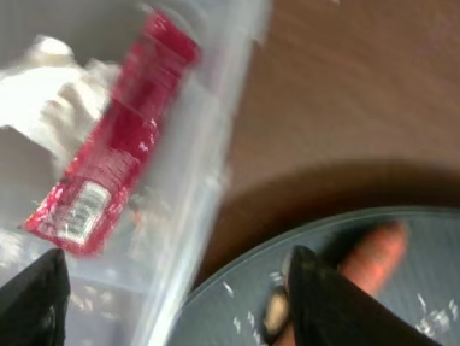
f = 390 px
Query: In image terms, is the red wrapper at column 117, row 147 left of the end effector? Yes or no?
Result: yes
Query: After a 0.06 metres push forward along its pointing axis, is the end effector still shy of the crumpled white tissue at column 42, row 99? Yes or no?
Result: yes
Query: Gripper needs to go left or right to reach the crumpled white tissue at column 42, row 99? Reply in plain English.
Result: Measured against the claw, the crumpled white tissue at column 42, row 99 lies left.
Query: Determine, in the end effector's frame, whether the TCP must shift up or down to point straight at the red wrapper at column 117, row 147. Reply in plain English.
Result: To aim directly at the red wrapper at column 117, row 147, the end effector must shift, in its own frame, down.
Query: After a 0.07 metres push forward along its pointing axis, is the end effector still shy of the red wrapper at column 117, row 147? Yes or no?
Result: yes
